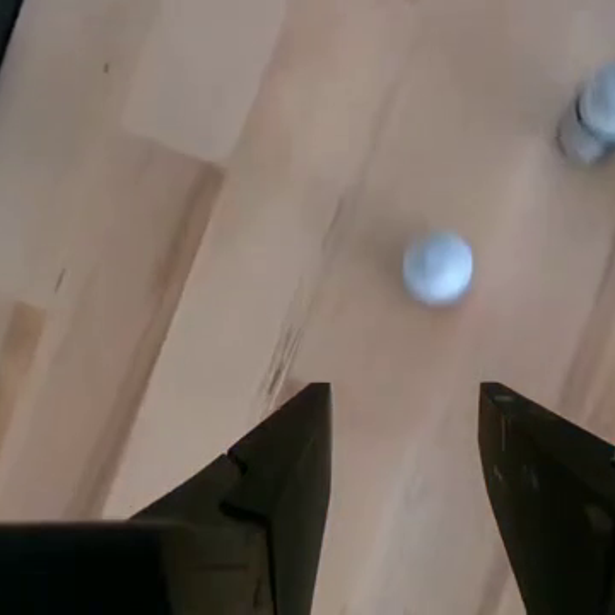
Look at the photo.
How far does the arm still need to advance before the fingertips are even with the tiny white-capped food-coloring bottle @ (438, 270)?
30 mm

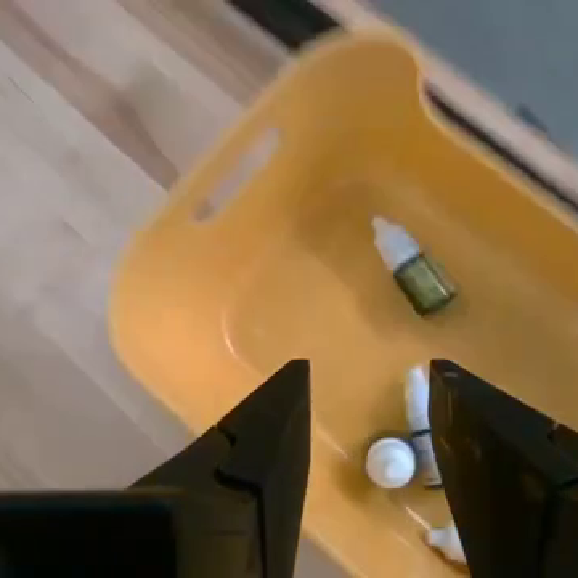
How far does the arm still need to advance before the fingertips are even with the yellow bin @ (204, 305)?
110 mm

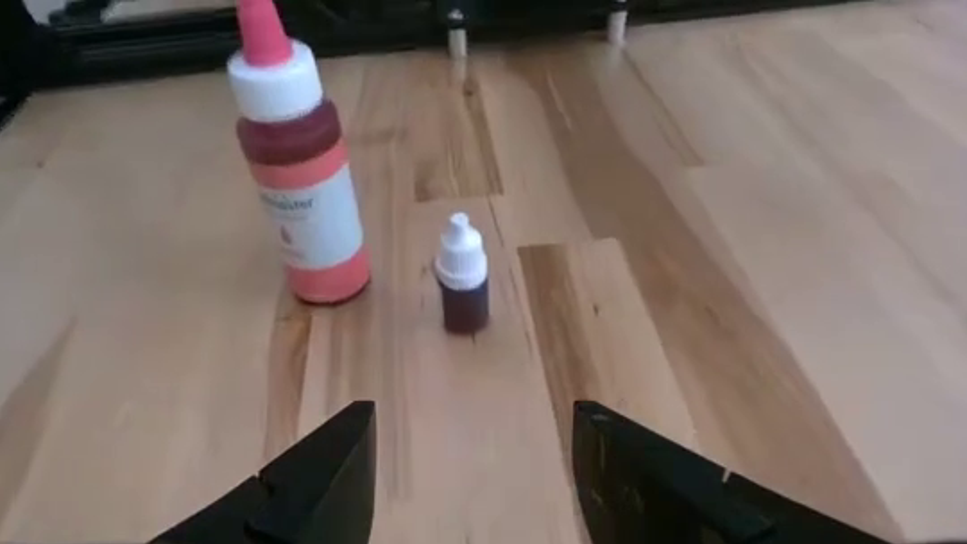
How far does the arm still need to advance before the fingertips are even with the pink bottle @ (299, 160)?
99 mm

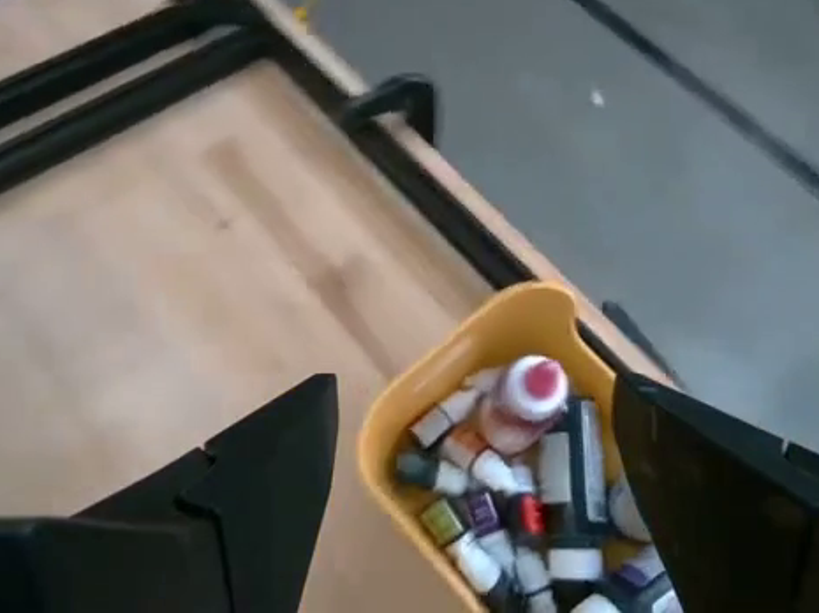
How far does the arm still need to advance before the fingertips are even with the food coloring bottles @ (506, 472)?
162 mm

